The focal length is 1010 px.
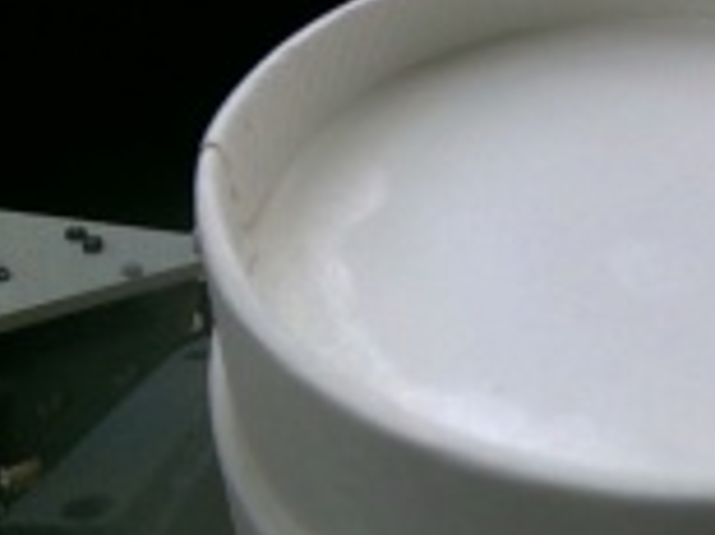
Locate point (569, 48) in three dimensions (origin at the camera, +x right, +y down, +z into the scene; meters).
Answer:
(0.020, -0.020, 0.091)

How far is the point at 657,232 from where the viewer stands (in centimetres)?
7.3

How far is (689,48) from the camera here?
0.291 feet

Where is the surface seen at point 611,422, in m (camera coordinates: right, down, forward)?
(0.016, 0.010, 0.061)

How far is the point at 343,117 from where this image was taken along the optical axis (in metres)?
0.087

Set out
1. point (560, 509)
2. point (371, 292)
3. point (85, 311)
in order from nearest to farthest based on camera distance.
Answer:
point (560, 509) < point (371, 292) < point (85, 311)

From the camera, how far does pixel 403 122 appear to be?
8.7 centimetres

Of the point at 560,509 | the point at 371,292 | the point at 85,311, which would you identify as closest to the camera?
the point at 560,509

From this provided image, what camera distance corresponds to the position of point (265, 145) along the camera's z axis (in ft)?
0.266

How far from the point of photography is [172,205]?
1284 millimetres

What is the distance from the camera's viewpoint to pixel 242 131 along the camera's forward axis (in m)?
0.079

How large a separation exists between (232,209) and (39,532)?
2.5cm

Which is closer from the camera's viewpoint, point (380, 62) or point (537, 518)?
point (537, 518)

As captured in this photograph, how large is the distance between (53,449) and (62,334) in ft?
0.097

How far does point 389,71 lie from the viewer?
90 millimetres

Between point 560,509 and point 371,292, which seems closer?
point 560,509

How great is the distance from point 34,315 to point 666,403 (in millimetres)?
195

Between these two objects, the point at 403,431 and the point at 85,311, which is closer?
the point at 403,431

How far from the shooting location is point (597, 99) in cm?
8.5

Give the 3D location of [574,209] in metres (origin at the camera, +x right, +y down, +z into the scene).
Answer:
(0.017, -0.004, 0.076)

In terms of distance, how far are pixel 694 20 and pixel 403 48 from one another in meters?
0.028

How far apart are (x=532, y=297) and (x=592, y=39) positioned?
0.033 m
